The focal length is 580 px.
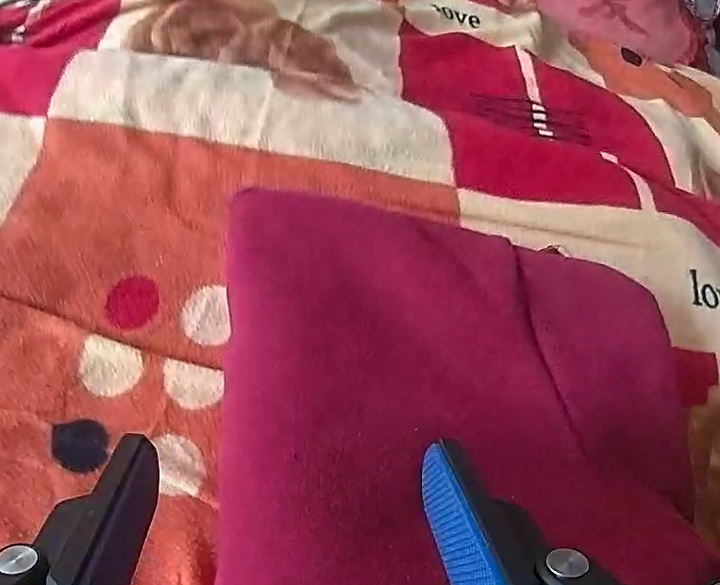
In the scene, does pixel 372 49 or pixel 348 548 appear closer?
pixel 348 548

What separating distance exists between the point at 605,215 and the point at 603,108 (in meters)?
0.231

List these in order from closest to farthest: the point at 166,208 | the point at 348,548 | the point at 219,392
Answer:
the point at 348,548, the point at 219,392, the point at 166,208

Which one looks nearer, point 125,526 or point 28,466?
point 125,526

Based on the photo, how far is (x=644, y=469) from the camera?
19.3 cm

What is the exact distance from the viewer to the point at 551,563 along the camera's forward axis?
0.254 ft

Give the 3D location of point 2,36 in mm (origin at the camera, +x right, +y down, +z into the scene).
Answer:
(-324, -246, 429)

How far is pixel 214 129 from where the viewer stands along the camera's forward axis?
0.332 m

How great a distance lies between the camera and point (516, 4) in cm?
59.3

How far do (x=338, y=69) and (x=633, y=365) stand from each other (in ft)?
1.119

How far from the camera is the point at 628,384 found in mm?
213

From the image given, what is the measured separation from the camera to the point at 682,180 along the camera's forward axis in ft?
1.581

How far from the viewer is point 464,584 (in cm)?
8.9

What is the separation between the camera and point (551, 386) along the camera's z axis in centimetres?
20.7

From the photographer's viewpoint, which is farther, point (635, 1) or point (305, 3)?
point (635, 1)

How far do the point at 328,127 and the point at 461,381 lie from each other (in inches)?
7.72

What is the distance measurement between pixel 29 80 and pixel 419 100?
0.307 m

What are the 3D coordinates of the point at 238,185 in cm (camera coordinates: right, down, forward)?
(-6.9, -6.2, 32.7)

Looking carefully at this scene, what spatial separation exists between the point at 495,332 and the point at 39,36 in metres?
0.428

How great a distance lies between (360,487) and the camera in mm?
175

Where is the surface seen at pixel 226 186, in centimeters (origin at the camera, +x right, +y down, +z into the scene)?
(-7.6, -6.2, 32.5)

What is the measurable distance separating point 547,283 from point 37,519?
23.3cm

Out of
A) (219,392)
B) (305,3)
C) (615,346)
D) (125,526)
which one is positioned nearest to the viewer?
(125,526)
